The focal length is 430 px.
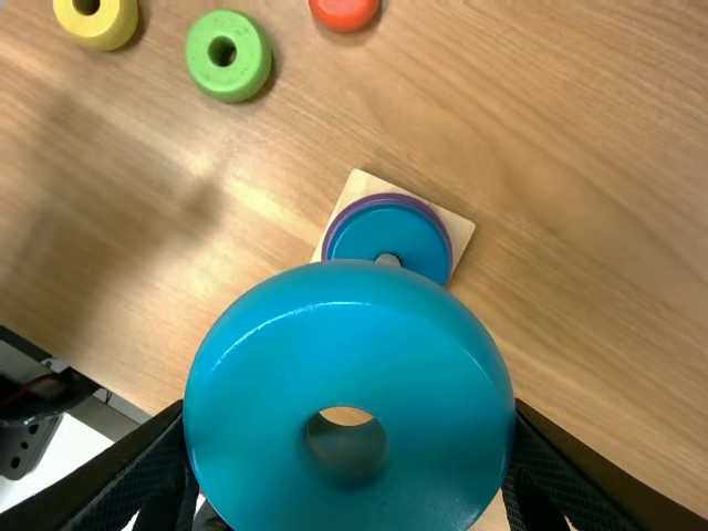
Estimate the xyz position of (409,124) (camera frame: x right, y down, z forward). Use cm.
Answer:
(4.0, -9.2, 27.5)

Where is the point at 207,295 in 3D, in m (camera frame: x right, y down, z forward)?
(-0.098, 0.020, 0.301)

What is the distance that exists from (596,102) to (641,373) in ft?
0.602

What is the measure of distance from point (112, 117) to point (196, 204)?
80 mm

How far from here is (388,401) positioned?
0.235 ft

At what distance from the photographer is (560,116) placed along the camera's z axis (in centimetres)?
26.8

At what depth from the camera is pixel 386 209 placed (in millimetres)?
228

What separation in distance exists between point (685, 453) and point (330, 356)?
13.81 inches

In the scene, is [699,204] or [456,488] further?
[699,204]

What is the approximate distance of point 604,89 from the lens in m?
0.264

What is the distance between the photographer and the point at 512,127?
0.271 m

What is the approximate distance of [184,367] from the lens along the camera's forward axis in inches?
12.20

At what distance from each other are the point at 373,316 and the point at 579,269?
10.32 inches

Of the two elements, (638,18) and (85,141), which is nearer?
(638,18)

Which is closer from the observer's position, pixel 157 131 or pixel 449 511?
pixel 449 511

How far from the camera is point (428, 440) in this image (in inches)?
2.90

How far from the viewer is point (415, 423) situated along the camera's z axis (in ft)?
0.238
